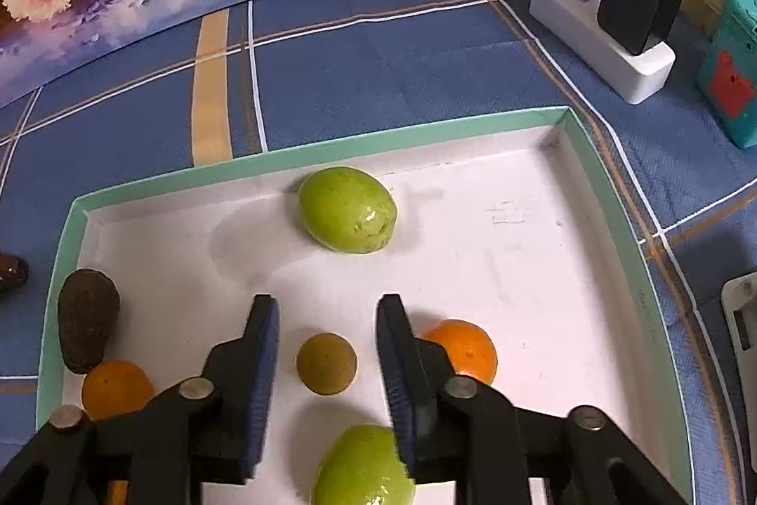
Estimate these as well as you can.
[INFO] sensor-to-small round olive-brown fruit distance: 165 millimetres
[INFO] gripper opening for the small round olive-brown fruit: 25 millimetres
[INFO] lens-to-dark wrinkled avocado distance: 186 millimetres
